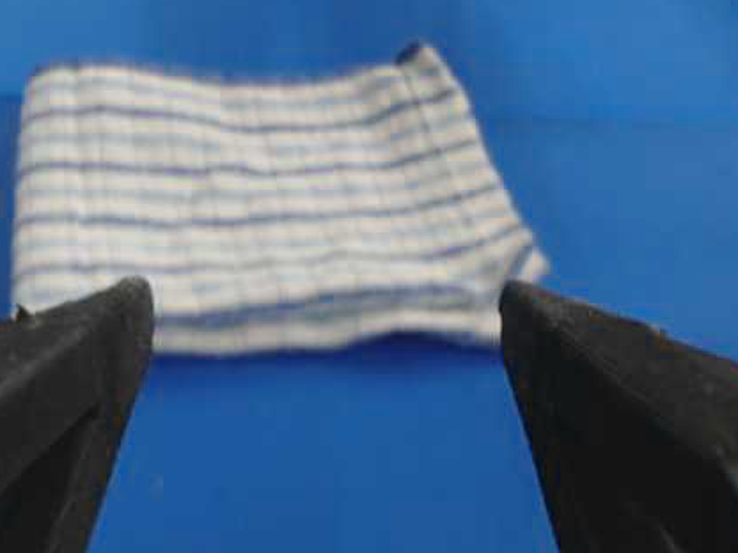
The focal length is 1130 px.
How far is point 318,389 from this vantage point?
37.8cm

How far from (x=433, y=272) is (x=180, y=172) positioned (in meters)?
0.10

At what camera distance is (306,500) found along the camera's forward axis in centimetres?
34.7

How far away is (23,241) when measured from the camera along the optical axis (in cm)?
38.1

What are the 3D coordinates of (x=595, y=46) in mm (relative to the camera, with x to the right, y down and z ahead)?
(108, -110, 544)

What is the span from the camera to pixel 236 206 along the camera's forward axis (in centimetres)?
41.5

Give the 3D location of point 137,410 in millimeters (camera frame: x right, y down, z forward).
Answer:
(-74, 43, 361)

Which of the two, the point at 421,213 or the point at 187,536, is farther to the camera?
the point at 421,213

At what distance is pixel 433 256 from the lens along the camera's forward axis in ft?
1.35

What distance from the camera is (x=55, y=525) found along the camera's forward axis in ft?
0.43

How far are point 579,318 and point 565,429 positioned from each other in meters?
0.01

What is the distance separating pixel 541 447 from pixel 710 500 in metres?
0.05

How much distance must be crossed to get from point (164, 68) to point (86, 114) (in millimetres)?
44

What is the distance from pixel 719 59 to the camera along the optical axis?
550 mm

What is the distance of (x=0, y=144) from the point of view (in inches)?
17.17

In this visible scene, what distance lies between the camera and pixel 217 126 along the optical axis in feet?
1.45

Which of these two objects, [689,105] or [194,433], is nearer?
[194,433]

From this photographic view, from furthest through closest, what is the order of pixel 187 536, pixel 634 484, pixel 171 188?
pixel 171 188 → pixel 187 536 → pixel 634 484

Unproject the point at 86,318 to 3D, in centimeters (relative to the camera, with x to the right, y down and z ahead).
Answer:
(-3.5, 0.5, 13.9)

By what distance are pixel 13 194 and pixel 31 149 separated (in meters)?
0.02

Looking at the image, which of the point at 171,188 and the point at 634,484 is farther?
the point at 171,188

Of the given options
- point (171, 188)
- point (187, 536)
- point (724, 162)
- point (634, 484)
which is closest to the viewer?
point (634, 484)

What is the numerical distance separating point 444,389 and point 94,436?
9.92 inches
